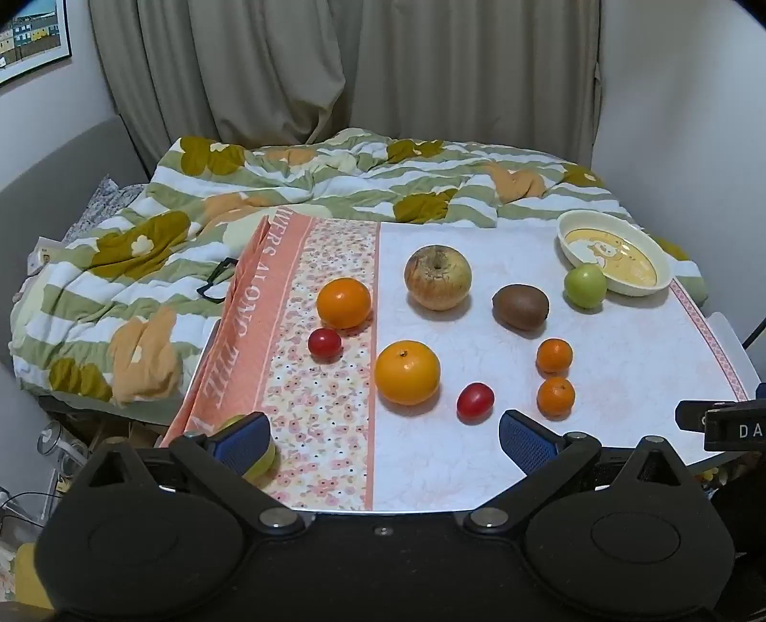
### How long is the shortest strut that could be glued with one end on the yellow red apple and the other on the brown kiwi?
~1.2 inches

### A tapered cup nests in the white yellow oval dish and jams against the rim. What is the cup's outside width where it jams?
~7.5 inches

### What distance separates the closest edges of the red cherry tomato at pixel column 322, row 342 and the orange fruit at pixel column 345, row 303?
~0.6 inches

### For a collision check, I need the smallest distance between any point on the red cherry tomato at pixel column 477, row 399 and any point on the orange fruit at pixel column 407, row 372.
~0.8 inches

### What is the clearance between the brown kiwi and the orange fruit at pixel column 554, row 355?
~1.2 inches

